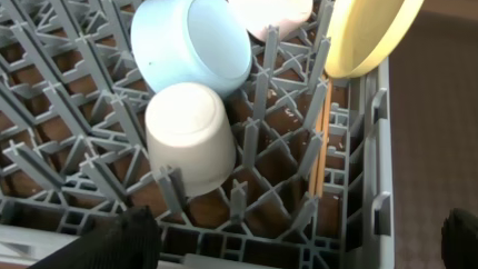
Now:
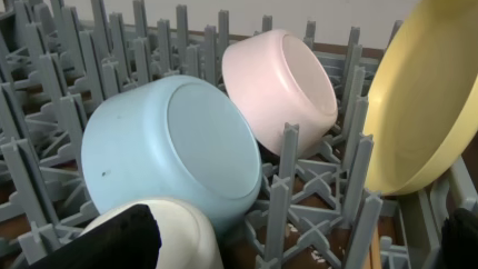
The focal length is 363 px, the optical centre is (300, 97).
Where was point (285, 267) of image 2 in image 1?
[266, 118]
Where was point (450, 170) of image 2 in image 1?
[379, 66]
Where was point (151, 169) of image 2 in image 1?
[181, 62]
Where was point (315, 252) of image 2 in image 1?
[287, 109]
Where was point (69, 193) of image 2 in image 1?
[115, 63]
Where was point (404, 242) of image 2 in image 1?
[347, 106]
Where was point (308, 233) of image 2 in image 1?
[283, 98]
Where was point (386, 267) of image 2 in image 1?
[332, 121]
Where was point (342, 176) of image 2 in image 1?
[312, 56]
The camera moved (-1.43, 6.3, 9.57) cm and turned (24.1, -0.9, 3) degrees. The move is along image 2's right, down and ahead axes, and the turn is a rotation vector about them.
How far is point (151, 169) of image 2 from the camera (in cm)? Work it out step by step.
In image 1: (181, 62)
Lens distortion: small
With the camera's turn undone = (181, 62) rotated by (-24.1, 0.9, -3) degrees = (184, 225)
Disparity in y = 225 − 169 = 56 px
Pixels from centre = 225 − 97 = 128 px
Depth = (focal length × move down − pixels from centre × move ahead) ÷ disparity = (363 × 6.3 − 128 × 9.57) ÷ 56 = (2286.9 − 1224.96) ÷ 56 = 1061.94 ÷ 56 = 19.0 cm
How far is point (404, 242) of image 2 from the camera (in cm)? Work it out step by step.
In image 1: (347, 106)
Lens distortion: small
With the camera's turn undone = (347, 106) rotated by (-24.1, 0.9, -3) degrees = (363, 267)
Disparity in x = 363 − 404 = -41 px
Pixels from centre = 363 − 300 = 63 px
Depth = (focal length × move right − pixels from centre × move ahead) ÷ disparity = (363 × (-1.43) − 63 × 9.57) ÷ (-41) = (-519.09 − 602.91) ÷ (-41) = -1122 ÷ (-41) = 27.4 cm
